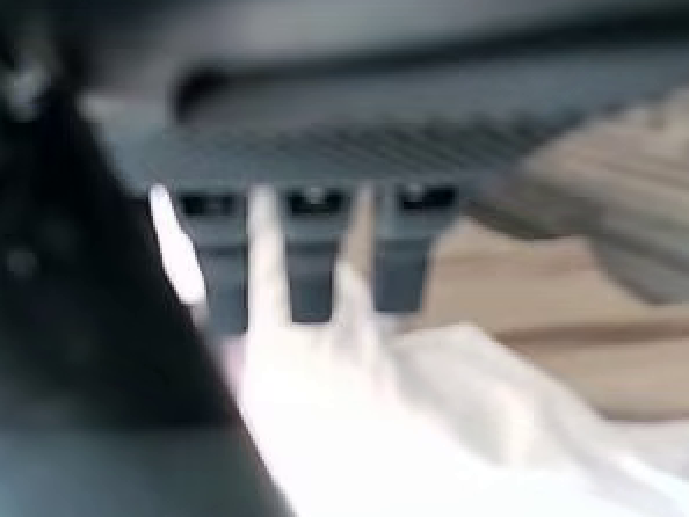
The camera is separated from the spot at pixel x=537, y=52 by 2.7 inches.
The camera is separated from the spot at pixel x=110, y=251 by 2.7 inches.
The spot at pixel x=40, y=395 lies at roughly 2.6 inches from the camera.
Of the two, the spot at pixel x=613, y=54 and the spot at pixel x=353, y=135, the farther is the spot at pixel x=353, y=135.
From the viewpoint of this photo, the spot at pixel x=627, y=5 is 2.6 inches away.
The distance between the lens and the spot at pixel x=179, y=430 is 3.0 inches.
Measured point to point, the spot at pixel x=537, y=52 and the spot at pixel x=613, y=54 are 0.3 inches apart.
